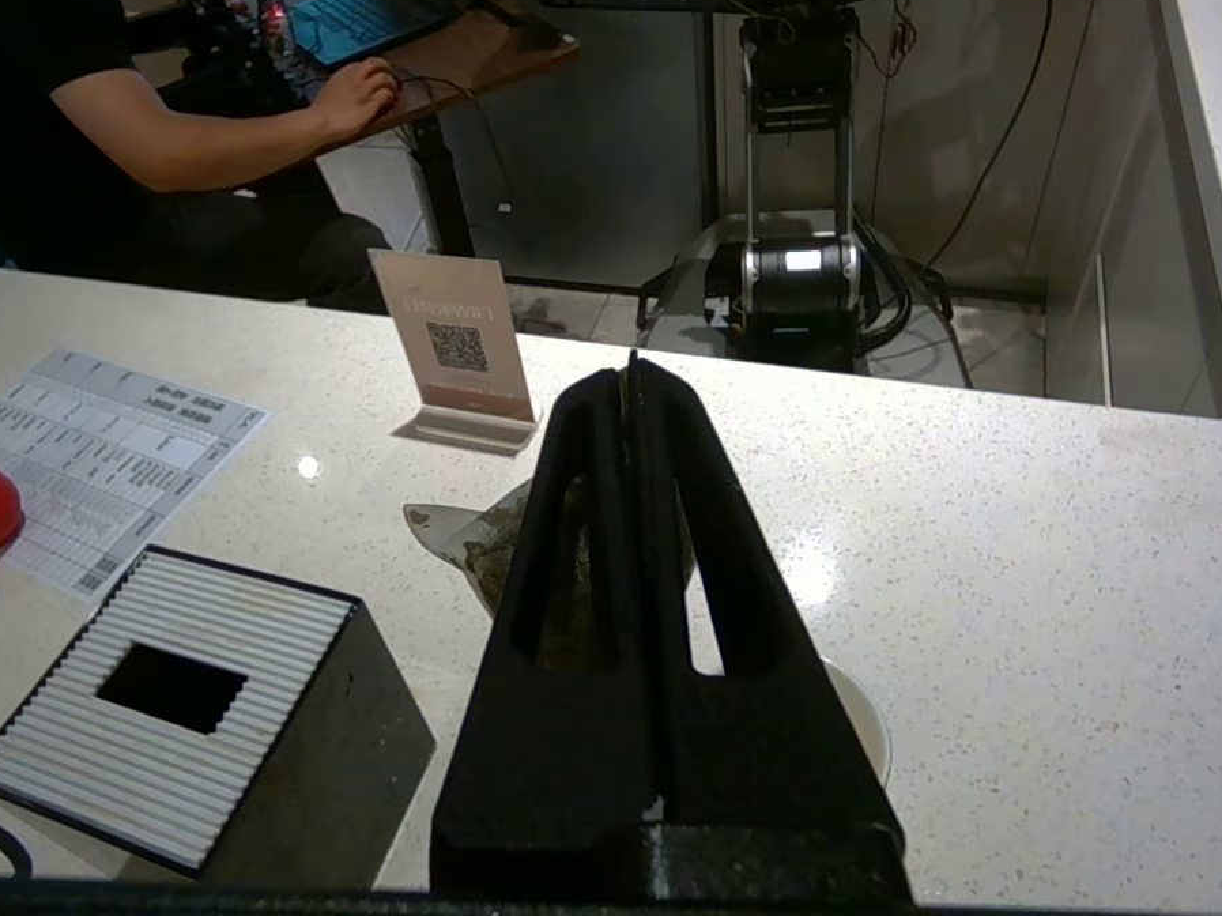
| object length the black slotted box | 197 millimeters. |
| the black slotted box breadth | 135 millimeters. |
